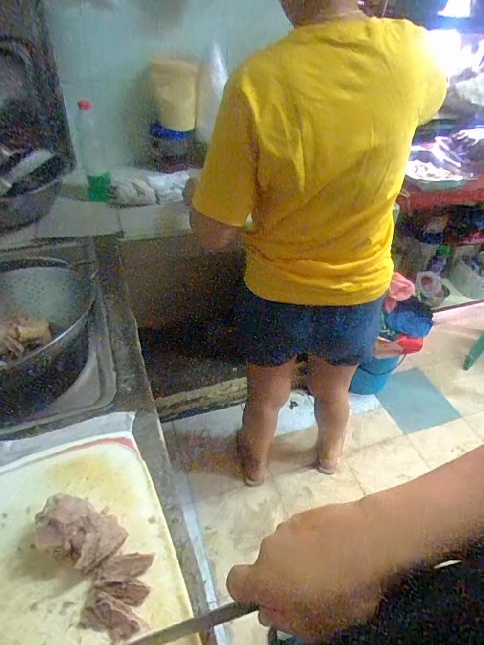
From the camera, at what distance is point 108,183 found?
1011 mm

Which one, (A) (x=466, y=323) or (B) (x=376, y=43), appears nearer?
(B) (x=376, y=43)

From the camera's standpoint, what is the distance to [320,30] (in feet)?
1.820

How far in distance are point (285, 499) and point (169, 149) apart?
1.261m

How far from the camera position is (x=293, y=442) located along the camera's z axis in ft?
5.119

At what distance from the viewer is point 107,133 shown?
1097 mm

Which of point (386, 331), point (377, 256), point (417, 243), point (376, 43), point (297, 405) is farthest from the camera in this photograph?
point (417, 243)

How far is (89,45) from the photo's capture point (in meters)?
0.924

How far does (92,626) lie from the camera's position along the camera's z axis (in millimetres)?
361

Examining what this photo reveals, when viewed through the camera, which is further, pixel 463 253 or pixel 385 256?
pixel 463 253

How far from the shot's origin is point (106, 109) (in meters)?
1.048

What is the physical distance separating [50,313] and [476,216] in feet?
7.160

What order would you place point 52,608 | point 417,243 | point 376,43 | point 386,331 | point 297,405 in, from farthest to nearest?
1. point 417,243
2. point 297,405
3. point 386,331
4. point 376,43
5. point 52,608

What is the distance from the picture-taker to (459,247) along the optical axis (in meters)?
2.174

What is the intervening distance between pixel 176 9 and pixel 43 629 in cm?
126.3

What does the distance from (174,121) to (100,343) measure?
74.3cm

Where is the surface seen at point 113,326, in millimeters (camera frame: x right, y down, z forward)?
(-231, 7, 691)

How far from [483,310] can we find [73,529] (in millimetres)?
2374

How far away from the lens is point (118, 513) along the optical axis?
0.440m

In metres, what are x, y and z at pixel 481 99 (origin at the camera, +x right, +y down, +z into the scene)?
(0.847, -0.788, 1.359)

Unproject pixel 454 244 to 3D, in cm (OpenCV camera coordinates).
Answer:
(124.9, -46.0, 225.2)

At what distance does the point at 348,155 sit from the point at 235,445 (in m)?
1.168

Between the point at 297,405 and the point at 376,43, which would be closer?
the point at 376,43
